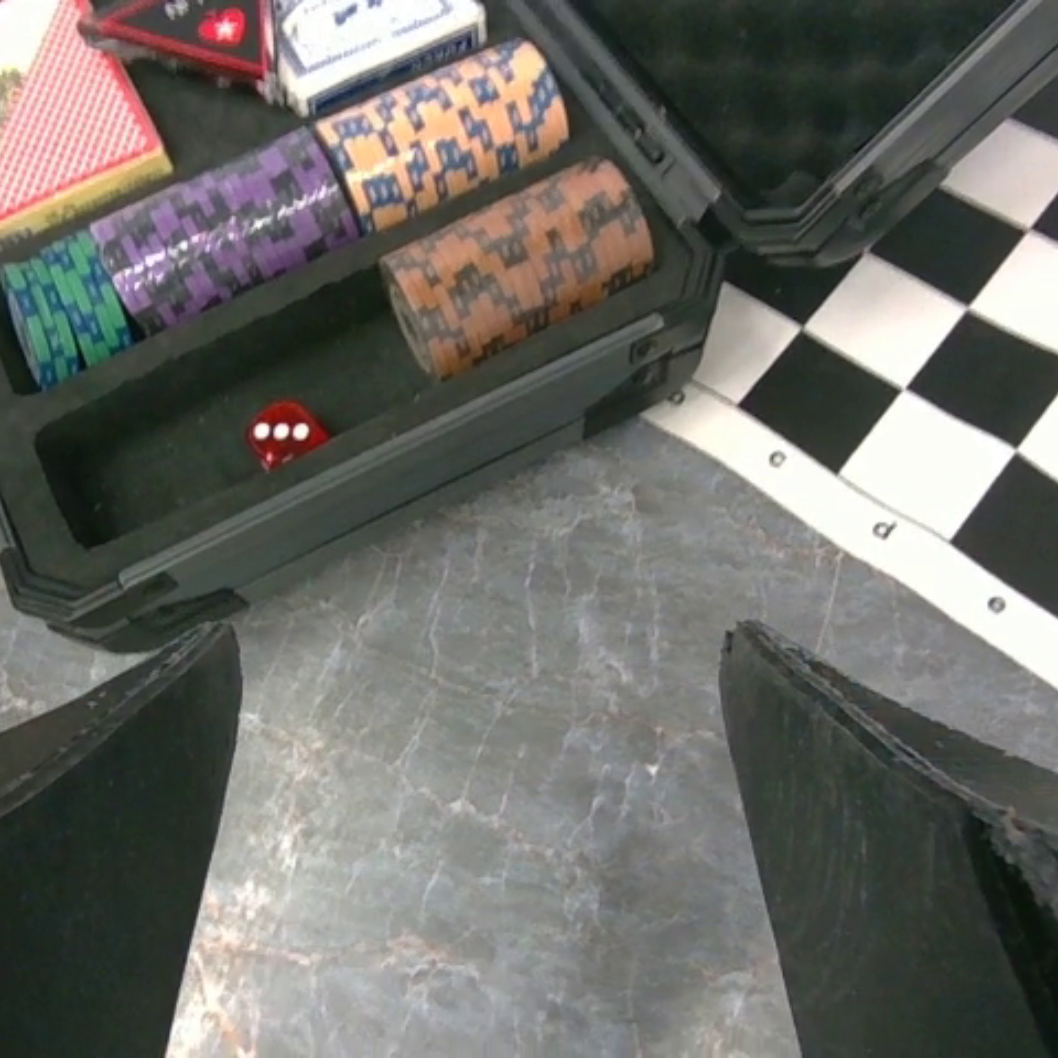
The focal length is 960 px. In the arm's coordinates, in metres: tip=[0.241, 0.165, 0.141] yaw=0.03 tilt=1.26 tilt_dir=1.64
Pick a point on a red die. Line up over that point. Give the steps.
Red die: at (283, 435)
Where the gripper would land: (544, 758)
Gap right in the picture ≈ -0.065 m
Gap up in the picture ≈ 0.078 m
Picture right, in the arm's axes = (cos(yaw), sin(yaw)) = (cos(0.03), sin(0.03)) = (1.000, 0.030)
Picture up, in the arm's axes = (-sin(yaw), cos(yaw)) = (-0.030, 1.000)
Move = gap right · picture right + gap up · picture up = -0.065 · (1.000, 0.030) + 0.078 · (-0.030, 1.000) = (-0.067, 0.076) m
Goal = tip + move = (0.241, 0.165) + (-0.067, 0.076) = (0.174, 0.241) m
Distance to move = √((-0.067)² + 0.076²) = 0.101 m
Lined up already (within 0.02 m)? 0.101 ≥ 0.02, so no
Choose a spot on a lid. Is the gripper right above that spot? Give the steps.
Lid: at (776, 82)
Where the gripper would land: (544, 758)
Gap right in the picture ≈ 0.077 m
Gap up in the picture ≈ 0.183 m
Picture right, in the arm's axes = (cos(yaw), sin(yaw)) = (cos(0.03), sin(0.03)) = (1.000, 0.030)
Picture up, in the arm's axes = (-sin(yaw), cos(yaw)) = (-0.030, 1.000)
Move = gap right · picture right + gap up · picture up = 0.077 · (1.000, 0.030) + 0.183 · (-0.030, 1.000) = (0.072, 0.185) m
Goal = tip + move = (0.241, 0.165) + (0.072, 0.185) = (0.313, 0.350) m
Distance to move = √(0.072² + 0.185²) = 0.199 m
Lined up (within 0.02 m)? 0.199 ≥ 0.02, so no
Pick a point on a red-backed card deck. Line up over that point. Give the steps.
Red-backed card deck: at (29, 120)
Where the gripper would land: (544, 758)
Gap right in the picture ≈ -0.147 m
Gap up in the picture ≈ 0.181 m
Picture right, in the arm's axes = (cos(yaw), sin(yaw)) = (cos(0.03), sin(0.03)) = (1.000, 0.030)
Picture up, in the arm's axes = (-sin(yaw), cos(yaw)) = (-0.030, 1.000)
Move = gap right · picture right + gap up · picture up = -0.147 · (1.000, 0.030) + 0.181 · (-0.030, 1.000) = (-0.152, 0.177) m
Goal = tip + move = (0.241, 0.165) + (-0.152, 0.177) = (0.089, 0.342) m
Distance to move = √((-0.152)² + 0.177²) = 0.233 m
Lined up already (within 0.02 m)? 0.233 ≥ 0.02, so no
